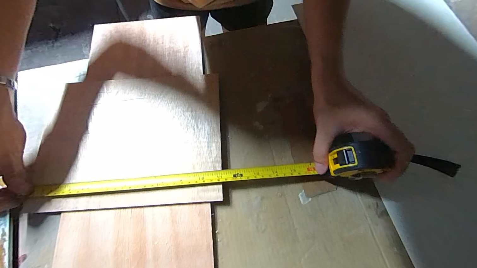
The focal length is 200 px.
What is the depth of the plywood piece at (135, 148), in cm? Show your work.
Endpoints: (28, 167), (221, 153)
True size ~ 29.0 cm
Size in pixels = sqrt((221 - 28)**2 + (167 - 153)**2) = 194 px
Distance = focal length * true size / size in pixels = 200 * 29.0 / 194 = 29.9 cm
